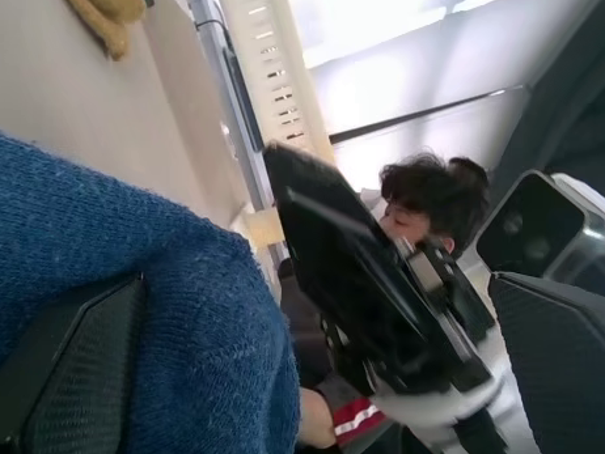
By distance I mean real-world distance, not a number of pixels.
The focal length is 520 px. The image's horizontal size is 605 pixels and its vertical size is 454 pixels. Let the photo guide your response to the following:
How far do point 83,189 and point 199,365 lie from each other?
37 mm

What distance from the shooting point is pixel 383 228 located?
172mm

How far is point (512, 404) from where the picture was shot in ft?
0.739

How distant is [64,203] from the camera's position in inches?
3.17

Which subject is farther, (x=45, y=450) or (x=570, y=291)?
(x=570, y=291)

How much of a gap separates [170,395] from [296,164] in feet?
0.275

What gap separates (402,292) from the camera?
0.166m

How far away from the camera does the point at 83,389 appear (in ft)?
0.220

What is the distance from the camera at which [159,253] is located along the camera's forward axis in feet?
0.318

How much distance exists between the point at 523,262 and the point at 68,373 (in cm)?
17.1

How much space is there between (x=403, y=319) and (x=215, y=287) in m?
0.090

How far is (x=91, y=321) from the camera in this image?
69 mm

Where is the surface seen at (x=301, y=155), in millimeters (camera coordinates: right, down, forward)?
(0, -22, 155)

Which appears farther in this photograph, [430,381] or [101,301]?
[430,381]

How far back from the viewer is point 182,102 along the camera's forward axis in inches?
19.55

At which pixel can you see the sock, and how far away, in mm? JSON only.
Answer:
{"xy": [11, 263], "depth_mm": 76}

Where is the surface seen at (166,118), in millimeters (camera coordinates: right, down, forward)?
(-111, -90, 421)
